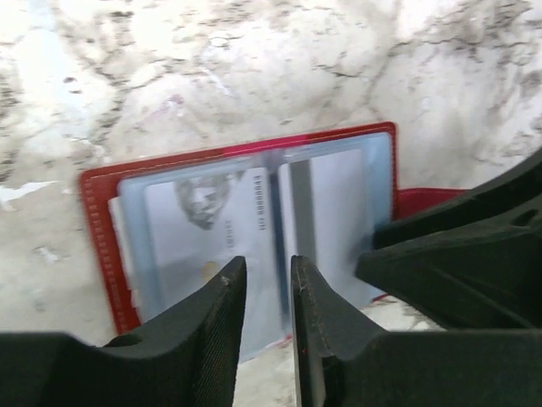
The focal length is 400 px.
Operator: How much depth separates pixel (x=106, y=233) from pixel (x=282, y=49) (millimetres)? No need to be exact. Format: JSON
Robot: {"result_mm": 26}
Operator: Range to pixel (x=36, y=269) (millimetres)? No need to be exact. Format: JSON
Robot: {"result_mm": 151}
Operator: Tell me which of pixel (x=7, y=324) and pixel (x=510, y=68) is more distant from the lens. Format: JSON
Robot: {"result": "pixel (x=510, y=68)"}
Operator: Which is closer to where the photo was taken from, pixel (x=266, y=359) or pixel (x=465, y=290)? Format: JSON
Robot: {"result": "pixel (x=465, y=290)"}
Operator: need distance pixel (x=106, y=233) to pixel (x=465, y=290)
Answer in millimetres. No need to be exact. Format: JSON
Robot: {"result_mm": 148}
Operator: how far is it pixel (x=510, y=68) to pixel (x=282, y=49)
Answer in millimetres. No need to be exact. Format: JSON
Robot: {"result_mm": 181}
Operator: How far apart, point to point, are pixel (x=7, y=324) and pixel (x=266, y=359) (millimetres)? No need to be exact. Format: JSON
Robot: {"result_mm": 118}
